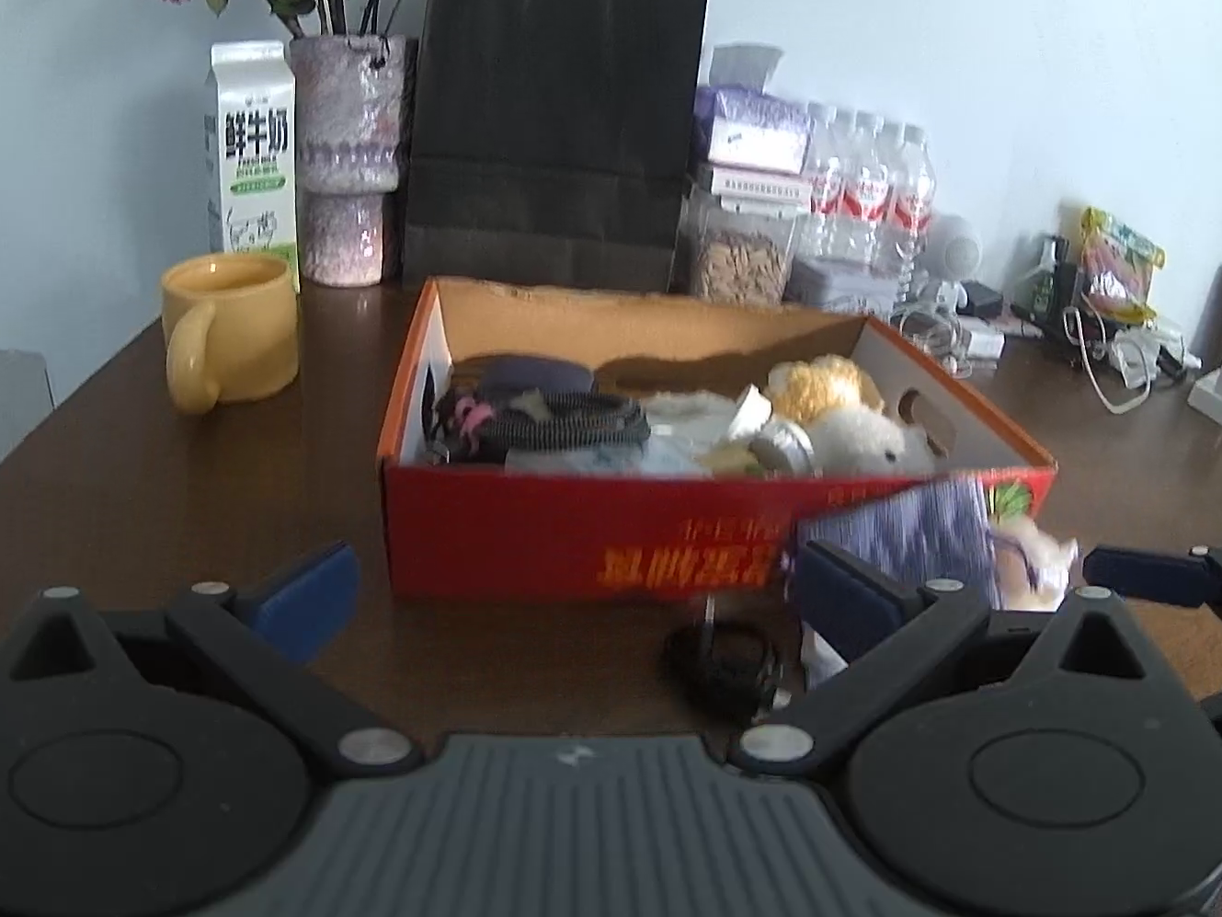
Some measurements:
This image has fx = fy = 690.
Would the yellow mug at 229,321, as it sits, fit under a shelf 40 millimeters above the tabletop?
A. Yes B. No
B
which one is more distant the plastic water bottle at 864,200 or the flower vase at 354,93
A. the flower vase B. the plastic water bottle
B
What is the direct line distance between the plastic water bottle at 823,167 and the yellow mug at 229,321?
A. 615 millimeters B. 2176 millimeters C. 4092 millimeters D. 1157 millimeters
A
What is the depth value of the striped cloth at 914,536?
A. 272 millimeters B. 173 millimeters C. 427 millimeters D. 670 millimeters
A
